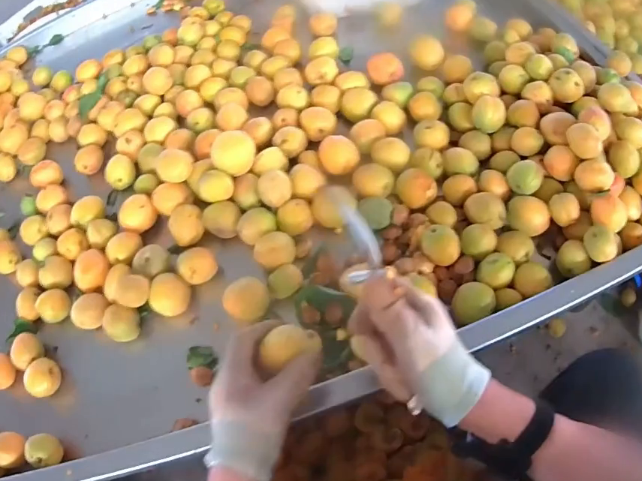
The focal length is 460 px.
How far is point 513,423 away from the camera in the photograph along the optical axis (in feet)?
1.019

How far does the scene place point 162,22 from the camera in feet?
2.961

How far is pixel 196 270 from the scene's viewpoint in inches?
20.59

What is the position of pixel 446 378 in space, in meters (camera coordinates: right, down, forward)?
(0.091, 0.095, 0.310)

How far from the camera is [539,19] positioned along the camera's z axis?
0.741 meters

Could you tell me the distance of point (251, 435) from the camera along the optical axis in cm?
33.0

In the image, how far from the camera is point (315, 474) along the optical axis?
2.015 feet

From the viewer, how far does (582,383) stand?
0.404 meters

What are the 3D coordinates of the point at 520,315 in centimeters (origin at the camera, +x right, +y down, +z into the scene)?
(21.6, 7.6, 46.3)

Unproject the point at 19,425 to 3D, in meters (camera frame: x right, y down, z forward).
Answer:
(-0.401, 0.239, 0.485)

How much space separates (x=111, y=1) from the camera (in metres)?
0.978

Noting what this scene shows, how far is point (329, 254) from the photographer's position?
21.38 inches
